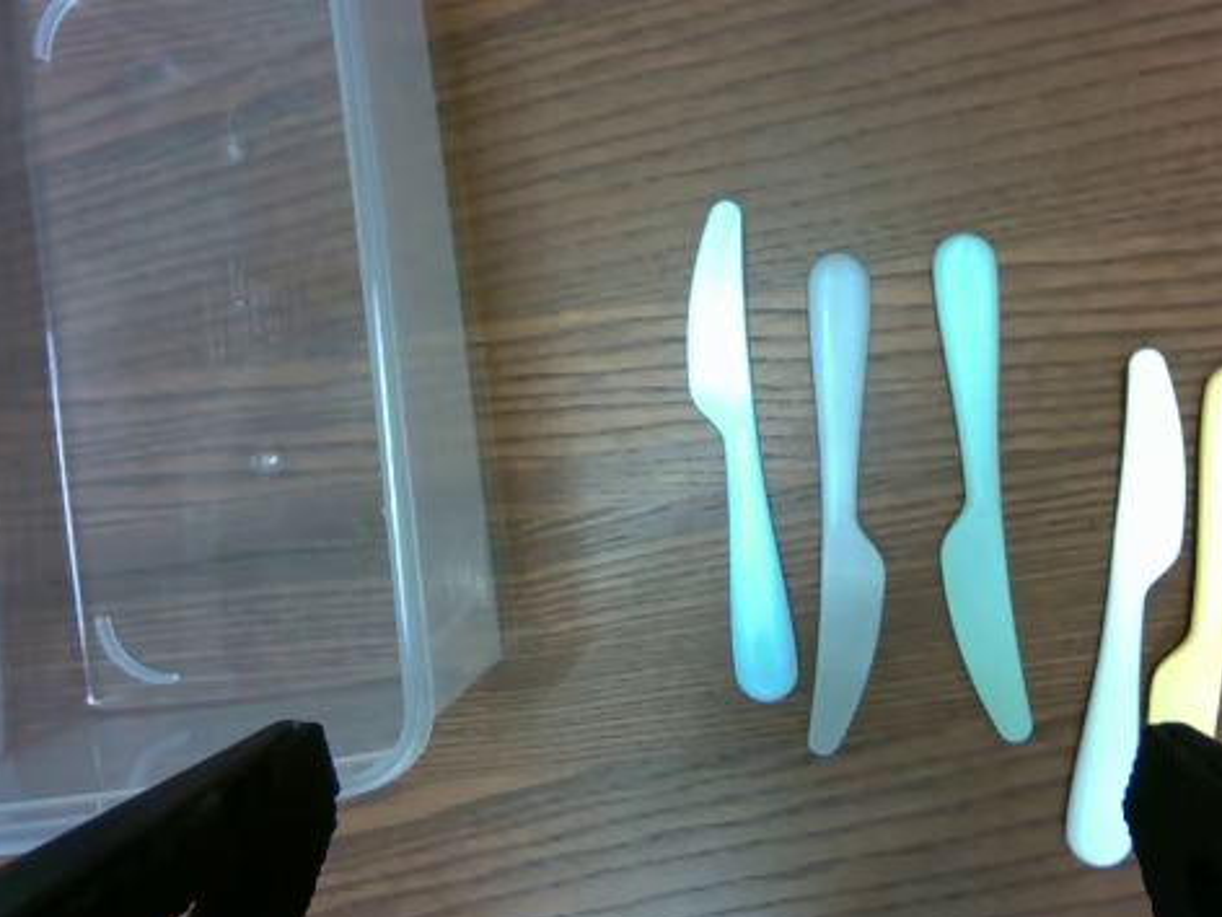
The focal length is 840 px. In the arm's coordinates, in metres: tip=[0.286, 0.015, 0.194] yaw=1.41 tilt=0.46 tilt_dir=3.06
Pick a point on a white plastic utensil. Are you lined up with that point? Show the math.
White plastic utensil: at (1153, 444)
Going straight down, the gripper lands at: (742, 579)
Offset right in the picture ≈ 0.142 m
Offset up in the picture ≈ 0.048 m
Picture right, in the arm's axes = (cos(yaw), sin(yaw)) = (cos(1.41), sin(1.41)) = (0.160, 0.987)
Picture up, in the arm's axes = (-sin(yaw), cos(yaw)) = (-0.987, 0.160)
Move = offset right × picture right + offset up × picture up = 0.142 × (0.160, 0.987) + 0.048 × (-0.987, 0.160) = (-0.025, 0.148) m
Target = tip + move = (0.286, 0.015) + (-0.025, 0.148) = (0.261, 0.163) m
Length of the move = √((-0.025)² + 0.148²) = 0.150 m
Lined up (within 0.02 m)? 0.150 ≥ 0.02, so no
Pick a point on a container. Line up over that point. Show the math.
Container: at (192, 521)
Going straight down, the gripper lands at: (742, 579)
Offset right in the picture ≈ -0.206 m
Offset up in the picture ≈ 0.017 m
Picture right, in the arm's axes = (cos(yaw), sin(yaw)) = (cos(1.41), sin(1.41)) = (0.160, 0.987)
Picture up, in the arm's axes = (-sin(yaw), cos(yaw)) = (-0.987, 0.160)
Move = offset right × picture right + offset up × picture up = -0.206 × (0.160, 0.987) + 0.017 × (-0.987, 0.160) = (-0.050, -0.201) m
Target = tip + move = (0.286, 0.015) + (-0.050, -0.201) = (0.236, -0.186) m
Length of the move = √((-0.050)² + (-0.201)²) = 0.207 m
Already lined up (within 0.02 m)? 0.207 ≥ 0.02, so no
